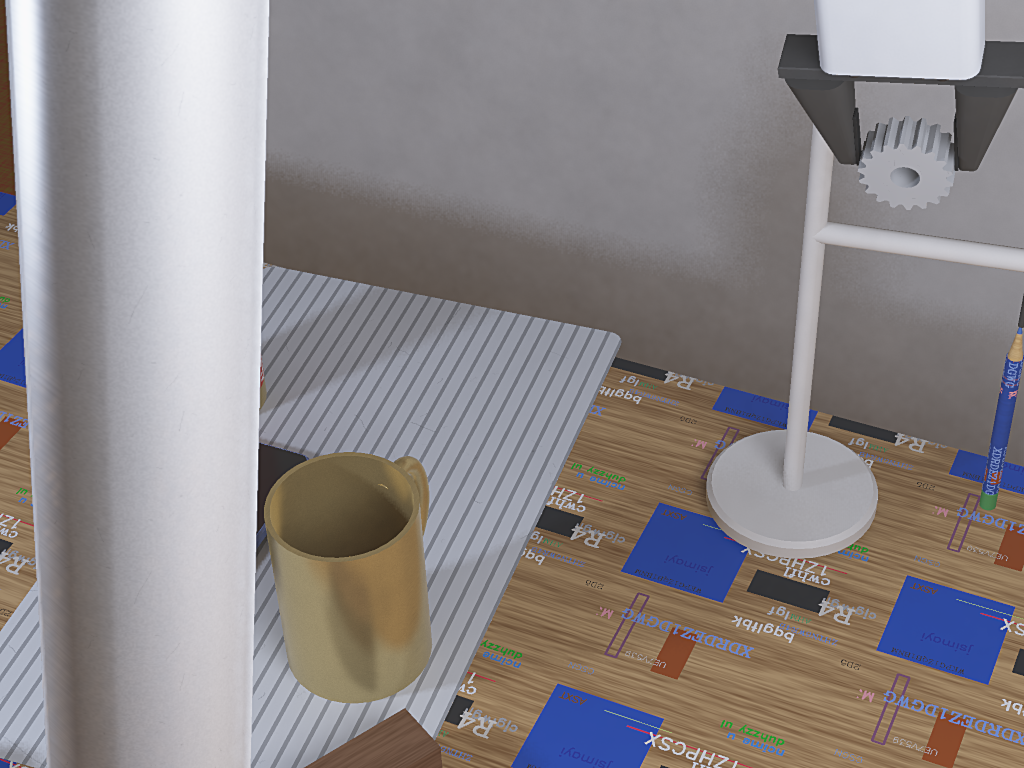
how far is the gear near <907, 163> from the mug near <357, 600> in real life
0.377 meters
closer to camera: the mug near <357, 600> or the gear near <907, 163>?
The gear
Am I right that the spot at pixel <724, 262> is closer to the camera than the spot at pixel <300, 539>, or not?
No
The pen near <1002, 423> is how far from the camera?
1.045 meters
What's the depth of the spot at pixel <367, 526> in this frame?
1.064 meters
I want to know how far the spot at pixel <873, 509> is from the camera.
1.127 meters
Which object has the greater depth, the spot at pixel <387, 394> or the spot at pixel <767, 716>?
The spot at pixel <387, 394>
